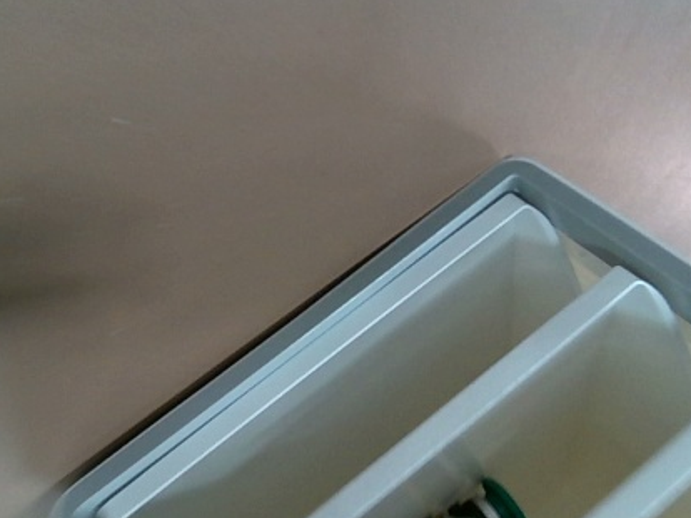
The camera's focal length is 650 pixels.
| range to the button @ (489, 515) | 359 millimeters |
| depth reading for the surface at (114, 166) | 204 millimeters |
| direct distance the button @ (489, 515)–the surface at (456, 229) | 162 millimeters |
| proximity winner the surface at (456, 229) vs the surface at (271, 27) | the surface at (271, 27) |
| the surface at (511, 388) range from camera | 294 millimeters |
